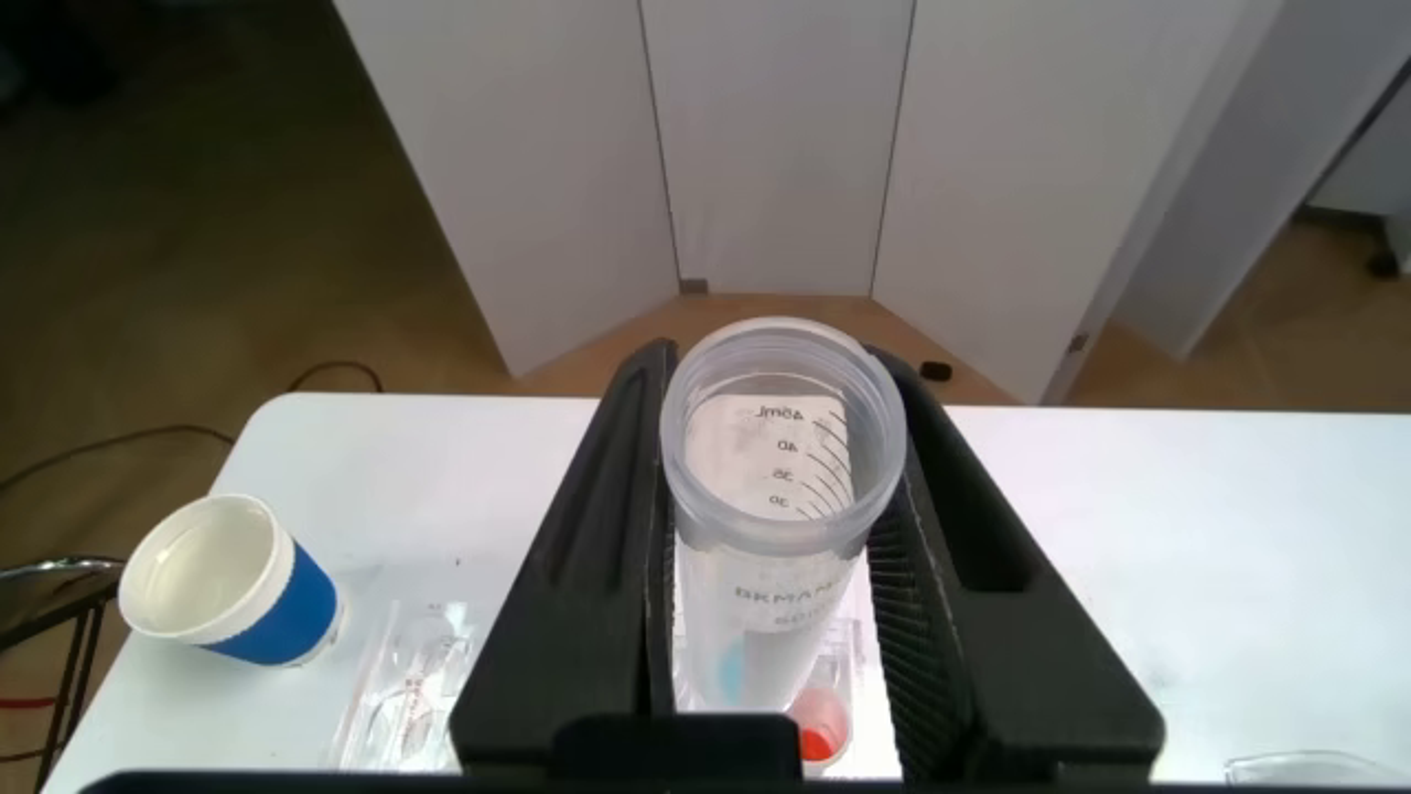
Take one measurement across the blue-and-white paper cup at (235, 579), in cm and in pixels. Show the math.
Real span ≈ 7.6 cm
Opposite edges: (217, 651), (256, 499)
Span in pixels = sqrt((256 - 217)^2 + (651 - 499)^2) = 157 px
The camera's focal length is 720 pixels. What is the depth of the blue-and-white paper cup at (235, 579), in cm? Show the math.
Distance from the camera = focal length * real span / span in pixels = 720 * 7.6 / 157 = 34.9 cm
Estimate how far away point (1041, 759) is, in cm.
6.4
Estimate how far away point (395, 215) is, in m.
1.87
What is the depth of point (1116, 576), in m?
0.40
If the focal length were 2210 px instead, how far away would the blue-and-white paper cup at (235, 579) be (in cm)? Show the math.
Distance from the camera = focal length * real span / span in pixels = 2210 * 7.6 / 157 = 107.0 cm
